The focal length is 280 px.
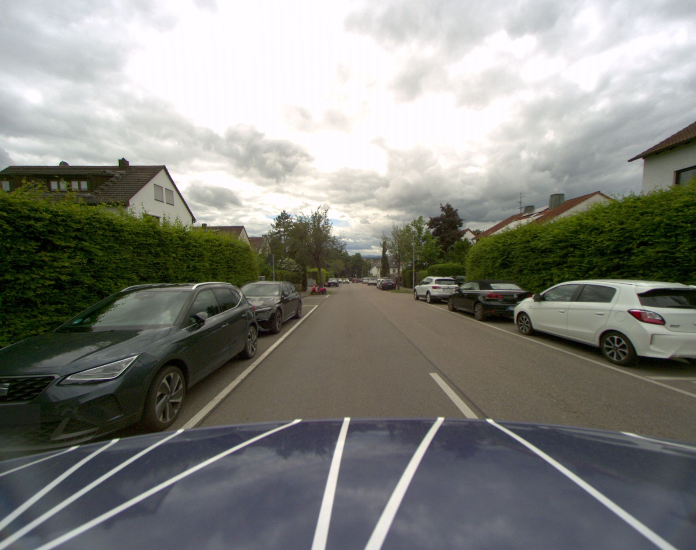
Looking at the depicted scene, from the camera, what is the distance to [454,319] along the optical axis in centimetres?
1081

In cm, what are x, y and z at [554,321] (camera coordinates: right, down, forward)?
(456, 103, 612)

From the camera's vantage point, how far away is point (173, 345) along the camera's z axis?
3.30 meters

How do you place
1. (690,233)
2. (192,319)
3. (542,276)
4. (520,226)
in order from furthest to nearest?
(520,226)
(542,276)
(690,233)
(192,319)

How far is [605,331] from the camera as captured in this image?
4919 mm

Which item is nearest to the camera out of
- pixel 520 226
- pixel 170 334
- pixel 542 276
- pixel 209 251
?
pixel 170 334

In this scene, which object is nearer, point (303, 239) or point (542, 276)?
point (542, 276)

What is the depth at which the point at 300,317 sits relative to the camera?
10751 millimetres

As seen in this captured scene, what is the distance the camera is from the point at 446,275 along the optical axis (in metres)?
26.8

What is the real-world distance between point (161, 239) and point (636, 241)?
1352 centimetres

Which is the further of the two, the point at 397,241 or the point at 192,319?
the point at 397,241

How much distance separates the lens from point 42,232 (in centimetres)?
462

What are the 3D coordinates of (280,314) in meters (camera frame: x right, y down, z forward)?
(-2.00, 1.18, 8.19)

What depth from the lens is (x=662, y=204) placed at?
8084mm

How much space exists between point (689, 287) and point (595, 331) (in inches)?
159

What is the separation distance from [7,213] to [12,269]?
34.4 inches

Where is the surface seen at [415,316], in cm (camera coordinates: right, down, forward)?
(286, 176, 1169)

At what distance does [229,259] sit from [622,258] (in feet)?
46.4

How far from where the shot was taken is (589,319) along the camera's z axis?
524 cm

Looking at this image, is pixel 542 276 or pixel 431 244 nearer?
pixel 542 276

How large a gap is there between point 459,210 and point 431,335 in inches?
1674

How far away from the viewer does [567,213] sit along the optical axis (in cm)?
2596

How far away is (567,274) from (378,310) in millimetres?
7630
